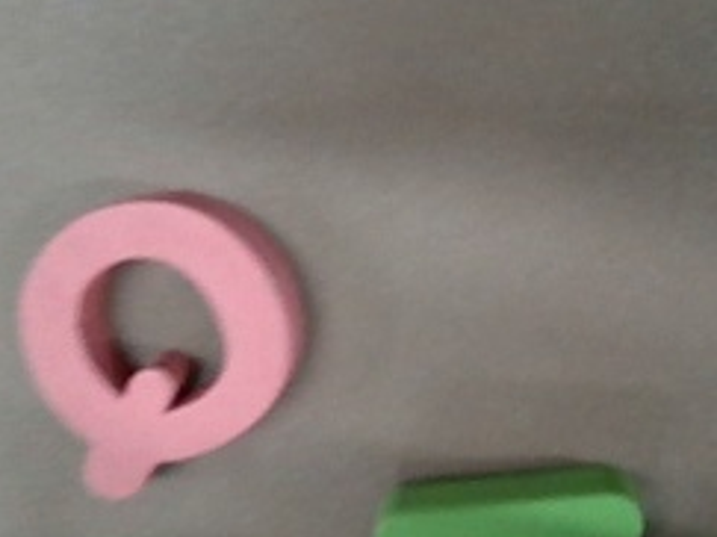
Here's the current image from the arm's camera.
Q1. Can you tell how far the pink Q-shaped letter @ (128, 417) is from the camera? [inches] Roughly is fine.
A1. about 6 inches

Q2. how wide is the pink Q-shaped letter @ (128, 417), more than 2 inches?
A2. no

